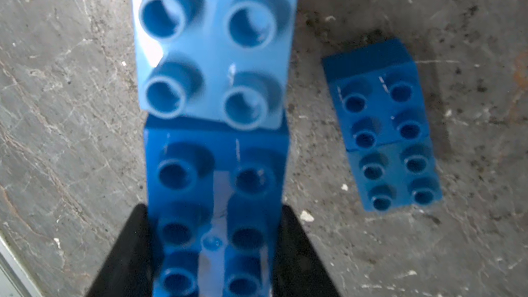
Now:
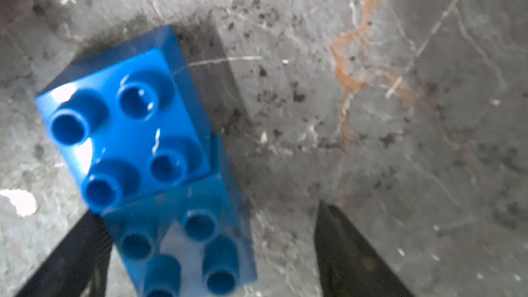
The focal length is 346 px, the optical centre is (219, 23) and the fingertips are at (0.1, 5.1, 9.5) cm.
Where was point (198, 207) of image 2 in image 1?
[418, 154]
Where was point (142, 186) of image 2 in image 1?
[388, 139]
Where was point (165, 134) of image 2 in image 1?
[412, 112]
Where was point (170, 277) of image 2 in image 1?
[387, 191]
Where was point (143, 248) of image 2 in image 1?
[377, 173]
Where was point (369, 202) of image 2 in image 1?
[519, 162]
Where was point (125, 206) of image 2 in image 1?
[375, 148]
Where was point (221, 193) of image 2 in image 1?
[429, 147]
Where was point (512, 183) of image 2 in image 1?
out of view
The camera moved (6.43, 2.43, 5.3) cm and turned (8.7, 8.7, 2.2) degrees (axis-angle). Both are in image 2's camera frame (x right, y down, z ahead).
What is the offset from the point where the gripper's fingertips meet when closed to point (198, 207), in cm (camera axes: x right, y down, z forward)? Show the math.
In image 1: (418, 154)
Lens distortion: small
With the camera's turn undone = (418, 154) rotated by (-8.7, -8.7, -2.2) degrees = (370, 199)
Disparity in x = 370 - 198 = 172 px
Pixels from centre = 370 - 219 = 151 px
Depth = (focal length · move right - pixels from centre · move ahead) / disparity = (346 · 6.43 - 151 · 5.3) / 172 = (2224.78 - 800.3) / 172 = 1424.48 / 172 = 8.3 cm
Right of the camera ≈ -0.5 cm
Down from the camera ≈ 4.1 cm
From the fingertips = (right, down, depth) - fingertips = (-0.5, 4.1, 8.3) - (0.1, 5.1, 9.5) = (-0.6, -1.0, -1.2) cm
Would closing now pinch that exact spot? maybe
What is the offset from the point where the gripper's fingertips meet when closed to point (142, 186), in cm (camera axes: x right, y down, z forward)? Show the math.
In image 1: (388, 139)
Lens distortion: small
With the camera's turn undone = (388, 139) rotated by (-8.7, -8.7, -2.2) degrees = (340, 186)
Disparity in x = 340 - 142 = 198 px
Pixels from centre = 340 - 219 = 121 px
Depth = (focal length · move right - pixels from centre · move ahead) / disparity = (346 · 6.43 - 121 · 5.3) / 198 = (2224.78 - 641.3) / 198 = 1583.48 / 198 = 8.0 cm
Right of the camera ≈ -1.8 cm
Down from the camera ≈ 3.5 cm
From the fingertips = (right, down, depth) - fingertips = (-1.8, 3.5, 8.0) - (0.1, 5.1, 9.5) = (-1.9, -1.6, -1.5) cm
Would closing now pinch that exact spot? no
